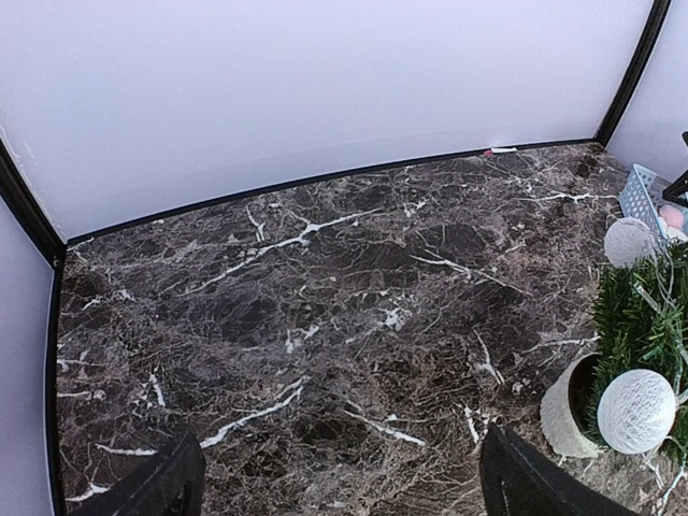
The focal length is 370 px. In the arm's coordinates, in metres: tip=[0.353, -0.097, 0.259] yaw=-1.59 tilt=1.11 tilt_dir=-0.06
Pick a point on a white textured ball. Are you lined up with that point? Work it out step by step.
White textured ball: pixel (636, 411)
Going straight down, the gripper lands at: (324, 498)
Offset right in the picture ≈ 0.164 m
Offset up in the picture ≈ 0.008 m
Picture right, in the arm's axes = (cos(yaw), sin(yaw)) = (cos(-1.59), sin(-1.59)) = (-0.019, -1.000)
Picture up, in the arm's axes = (-sin(yaw), cos(yaw)) = (1.000, -0.019)
Move = offset right * picture right + offset up * picture up = 0.164 * (-0.019, -1.000) + 0.008 * (1.000, -0.019) = (0.005, -0.164) m
Goal = tip + move = (0.353, -0.097) + (0.005, -0.164) = (0.358, -0.261) m
Distance to move = sqrt(0.005^2 + (-0.164)^2) = 0.164 m
Lined up (within 0.02 m)? 0.164 >= 0.02, so no
